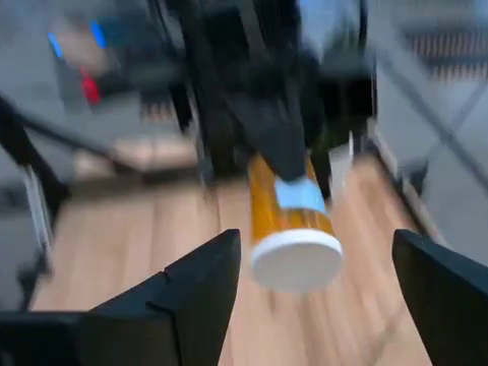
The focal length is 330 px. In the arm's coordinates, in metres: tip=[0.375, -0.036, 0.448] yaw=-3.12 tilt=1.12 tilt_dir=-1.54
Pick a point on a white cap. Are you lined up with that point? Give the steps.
White cap: pixel (294, 258)
Going straight down, the gripper lands: below the image
Error right in the image ≈ -0.009 m
Error up in the image ≈ 0.018 m
Image right, in the arm's axes = (cos(yaw), sin(yaw)) = (cos(-3.12), sin(-3.12)) = (-1.000, -0.022)
Image up, in the arm's axes = (-sin(yaw), cos(yaw)) = (0.022, -1.000)
Move = error right × image right + error up × image up = -0.009 × (-1.000, -0.022) + 0.018 × (0.022, -1.000) = (0.009, -0.018) m
New position = tip + move = (0.375, -0.036) + (0.009, -0.018) = (0.384, -0.054) m
Distance to move = √(0.009² + (-0.018)²) = 0.02012 m
Lined up (within 0.02 m)? 0.02012 ≥ 0.02, so no
